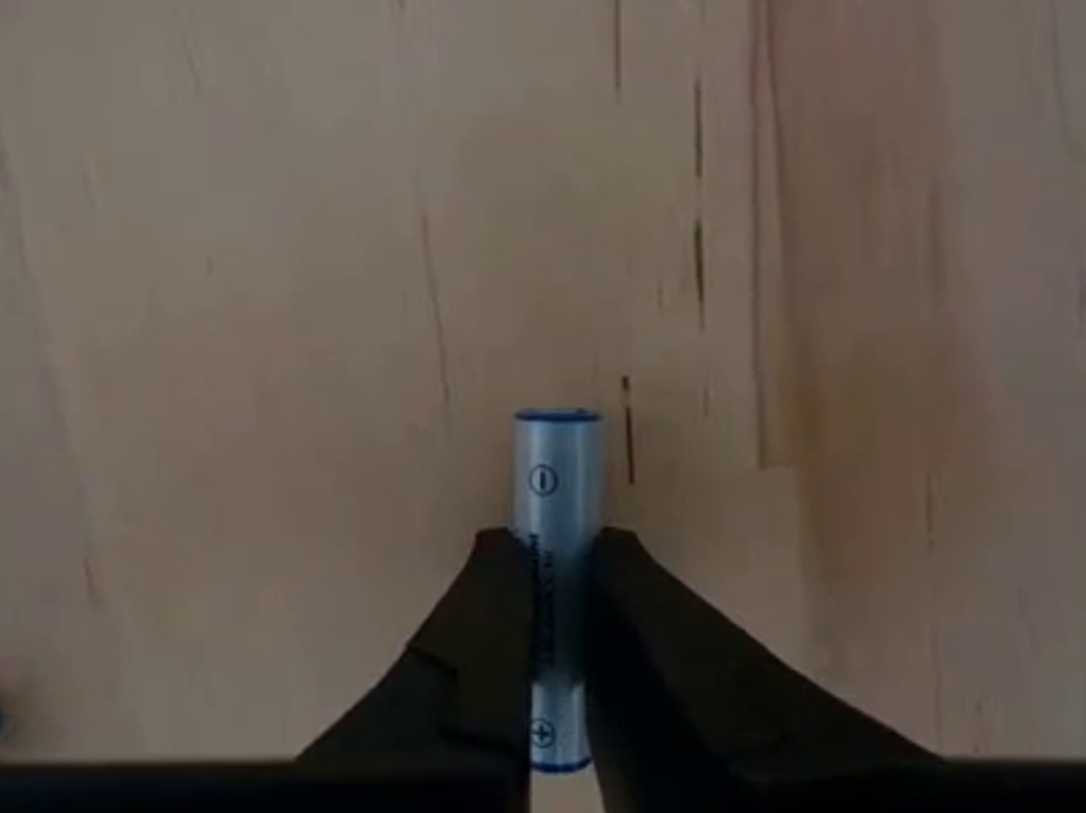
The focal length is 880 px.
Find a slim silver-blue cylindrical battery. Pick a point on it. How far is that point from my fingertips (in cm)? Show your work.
Where the fingertips would meet: pixel (551, 579), depth: about 11.0 cm
Slim silver-blue cylindrical battery: pixel (557, 433), depth: about 10.0 cm
Forward = object depth - fingertip depth = 10.0 - 11.0 = -1.0 cm
Right of the fingertips: about 0.0 cm
Down from the fingertips: about -1.8 cm
Distance = sqrt(forward^2 + right^2 + down^2) = sqrt((-1.0)^2 + 0.0^2 + (-1.8)^2) = 2.1 cm
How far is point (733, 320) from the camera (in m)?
0.10
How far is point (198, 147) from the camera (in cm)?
10.4
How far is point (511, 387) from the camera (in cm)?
10.8
